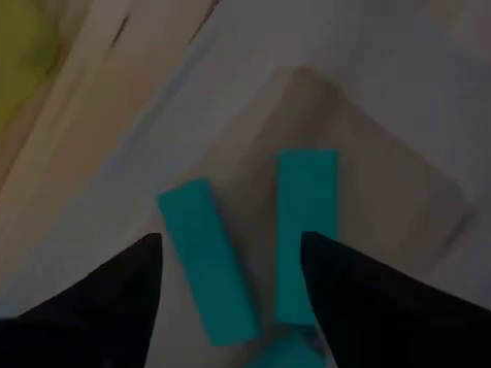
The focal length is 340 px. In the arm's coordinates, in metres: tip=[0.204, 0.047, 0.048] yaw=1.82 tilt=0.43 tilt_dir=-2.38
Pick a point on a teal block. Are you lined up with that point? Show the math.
Teal block: at (186, 204)
Going straight down, the gripper lands at: (247, 230)
Gap right in the image ≈ -0.026 m
Gap up in the image ≈ 0.013 m
Image right, in the arm's axes = (cos(yaw), sin(yaw)) = (cos(1.82), sin(1.82)) = (-0.247, 0.969)
Image up, in the arm's axes = (-sin(yaw), cos(yaw)) = (-0.969, -0.247)
Move = gap right * image right + gap up * image up = -0.026 * (-0.247, 0.969) + 0.013 * (-0.969, -0.247) = (-0.006, -0.028) m
New position = tip + move = (0.204, 0.047) + (-0.006, -0.028) = (0.198, 0.019) m
Distance to move = sqrt((-0.006)^2 + (-0.028)^2) = 0.029 m
Lined up (within 0.02 m)? 0.029 >= 0.02, so no
